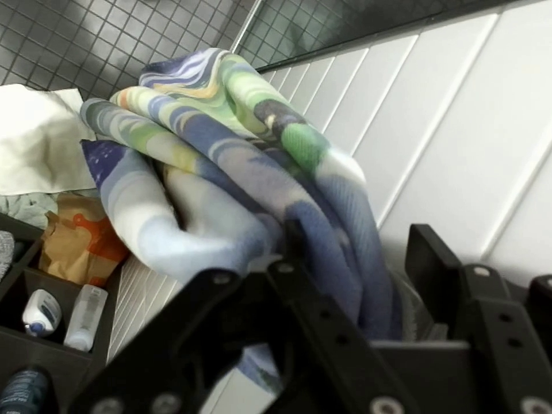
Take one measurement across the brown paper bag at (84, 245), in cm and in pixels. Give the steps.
Actual span ≈ 22.2 cm
Opposite edges: (75, 283), (96, 198)
Span in the image = √((96 − 75)² + (283 − 198)²) = 88 px
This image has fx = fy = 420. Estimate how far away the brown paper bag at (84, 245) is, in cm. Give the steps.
Distance = focal length × actual span / span in the image = 420 × 22.2 / 88 = 106.0 cm
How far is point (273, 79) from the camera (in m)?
0.660
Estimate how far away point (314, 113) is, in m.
0.432
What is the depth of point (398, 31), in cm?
34.0
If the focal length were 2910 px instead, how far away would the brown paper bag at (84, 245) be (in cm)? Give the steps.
Distance = focal length × actual span / span in the image = 2910 × 22.2 / 88 = 734.1 cm
